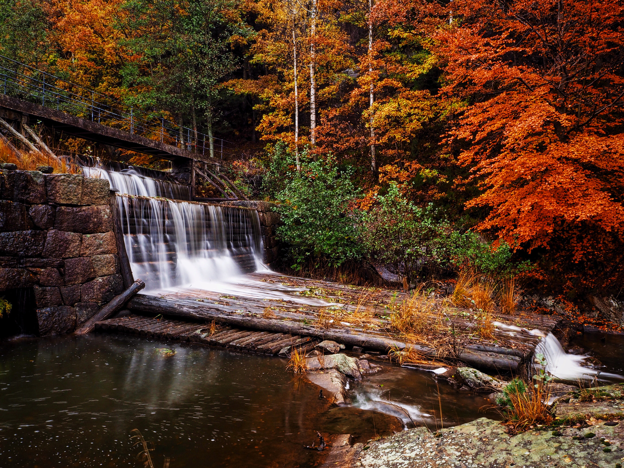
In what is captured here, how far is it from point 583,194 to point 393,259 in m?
4.80

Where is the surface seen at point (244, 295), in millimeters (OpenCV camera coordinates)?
(-1467, 1347, 7738)

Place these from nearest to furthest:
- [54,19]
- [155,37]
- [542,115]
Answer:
1. [542,115]
2. [155,37]
3. [54,19]

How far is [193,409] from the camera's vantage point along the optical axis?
3.43 metres

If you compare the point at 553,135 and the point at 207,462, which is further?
the point at 553,135

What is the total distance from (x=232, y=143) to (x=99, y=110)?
10383 mm

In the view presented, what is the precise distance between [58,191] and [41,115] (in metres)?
7.52

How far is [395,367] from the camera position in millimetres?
4707

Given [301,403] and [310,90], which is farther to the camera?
[310,90]

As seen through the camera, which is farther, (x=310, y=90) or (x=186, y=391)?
(x=310, y=90)

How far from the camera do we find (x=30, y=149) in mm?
9523

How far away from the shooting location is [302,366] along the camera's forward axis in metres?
4.44

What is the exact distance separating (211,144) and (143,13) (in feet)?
26.0

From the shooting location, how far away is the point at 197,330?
5.66 m

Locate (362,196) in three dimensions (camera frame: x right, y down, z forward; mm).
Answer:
(1931, -1421, 13492)

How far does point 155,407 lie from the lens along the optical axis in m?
3.45

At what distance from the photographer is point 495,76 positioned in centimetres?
878

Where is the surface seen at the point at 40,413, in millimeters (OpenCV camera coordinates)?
(-2478, 1635, 3236)

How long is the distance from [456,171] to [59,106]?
21166mm

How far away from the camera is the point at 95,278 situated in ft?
20.9

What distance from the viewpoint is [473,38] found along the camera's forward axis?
940 centimetres

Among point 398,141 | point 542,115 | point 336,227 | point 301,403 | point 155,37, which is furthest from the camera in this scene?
point 155,37

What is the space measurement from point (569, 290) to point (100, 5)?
101 feet
